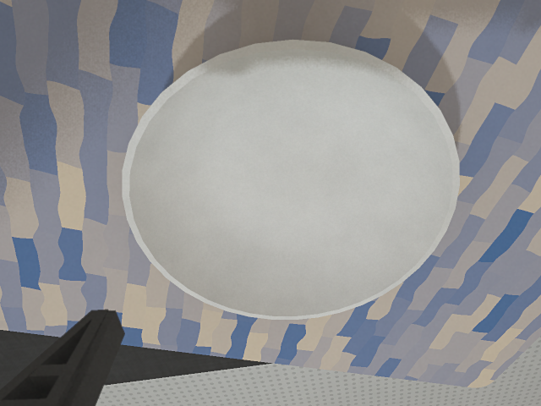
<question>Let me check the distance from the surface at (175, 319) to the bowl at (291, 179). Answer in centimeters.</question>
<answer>Straight-line distance, the surface at (175, 319) to the bowl at (291, 179): 13.6 centimeters.</answer>
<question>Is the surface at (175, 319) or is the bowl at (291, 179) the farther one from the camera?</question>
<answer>Looking at the surface at (175, 319) and the bowl at (291, 179), the one further back is the surface at (175, 319).</answer>
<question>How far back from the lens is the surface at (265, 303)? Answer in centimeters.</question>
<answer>The distance between the lens and the surface at (265, 303) is 21.5 centimeters.</answer>
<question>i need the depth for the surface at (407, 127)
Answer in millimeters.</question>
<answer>The surface at (407, 127) lies at roughly 163 millimeters from the camera.</answer>
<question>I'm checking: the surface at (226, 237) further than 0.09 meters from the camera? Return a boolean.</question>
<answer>true</answer>
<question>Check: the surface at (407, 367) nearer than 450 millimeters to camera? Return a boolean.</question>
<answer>true</answer>
